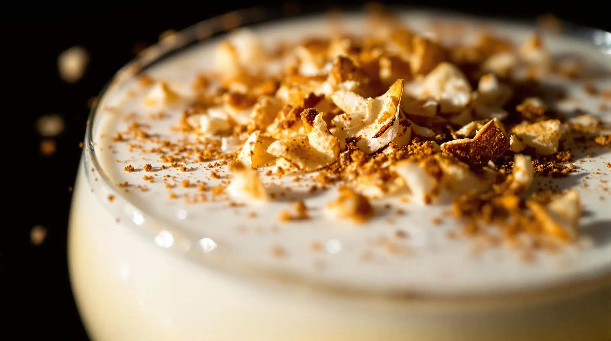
What is the longest measurement of the toasted coconut flake at x=440, y=178? Report lengths in cm. Return JSON. Answer: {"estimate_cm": 1.3}
